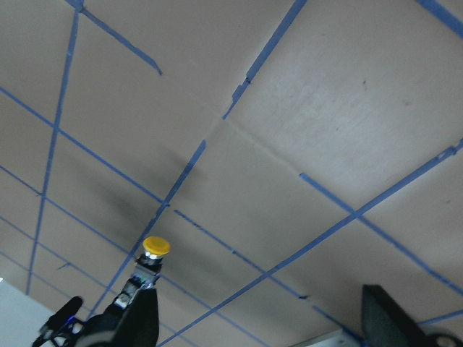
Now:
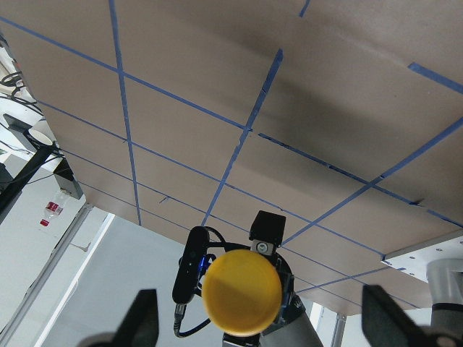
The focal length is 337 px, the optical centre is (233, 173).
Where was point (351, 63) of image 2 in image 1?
[258, 163]
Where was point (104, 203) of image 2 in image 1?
out of view
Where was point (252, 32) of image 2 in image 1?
[184, 121]
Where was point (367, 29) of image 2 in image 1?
[271, 140]
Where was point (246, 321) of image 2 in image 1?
moved
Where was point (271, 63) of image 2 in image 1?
[195, 150]
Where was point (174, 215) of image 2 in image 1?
[70, 286]
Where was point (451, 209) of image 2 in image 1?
[331, 307]
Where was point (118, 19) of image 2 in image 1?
[68, 83]
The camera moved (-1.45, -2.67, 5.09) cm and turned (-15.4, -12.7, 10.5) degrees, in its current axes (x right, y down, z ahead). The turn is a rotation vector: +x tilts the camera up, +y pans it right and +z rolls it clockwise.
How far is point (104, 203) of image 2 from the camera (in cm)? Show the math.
In image 1: out of view, so can't triangulate
Estimated depth ≈ 132.6 cm
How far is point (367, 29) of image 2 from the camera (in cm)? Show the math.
In image 1: (271, 140)
Lens distortion: small
With the camera's turn undone = (271, 140) rotated by (15.4, 12.7, -10.5) degrees = (339, 25)
Shift in x = 339 - 367 = -28 px
Pixels from centre = 339 - 233 = 106 px
Depth = (focal length * move right - pixels from centre * move ahead) / shift = (337 * (-1.45) - 106 * 5.09) / (-28) = (-488.65 - 539.54) / (-28) = -1028.19 / (-28) = 36.7 cm
